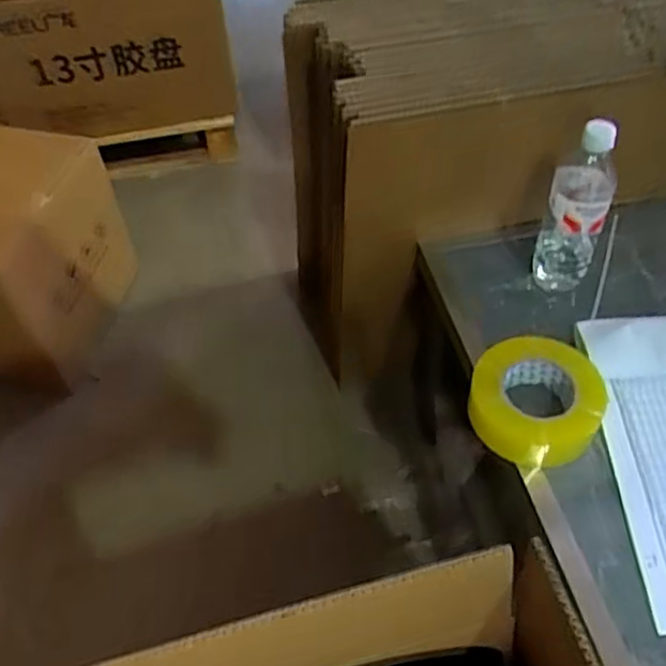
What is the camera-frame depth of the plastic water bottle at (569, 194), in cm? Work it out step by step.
Edge pixels: (600, 117), (556, 292)
Real size across the line of sight: about 21.2 cm
Apparent size = sqrt((600 - 556)^2 + (292 - 117)^2) = 180 px
Focal length: about 690 px
Distance = focal length * real size / apparent size = 690 * 21.2 / 180 = 81.3 cm
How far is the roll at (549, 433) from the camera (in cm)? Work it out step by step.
Edge pixels: (529, 335), (529, 477)
Real size across the line of sight: about 15.3 cm
Apparent size = 477 - 335 = 142 px
Distance = focal length * real size / apparent size = 690 * 15.3 / 142 = 74.3 cm
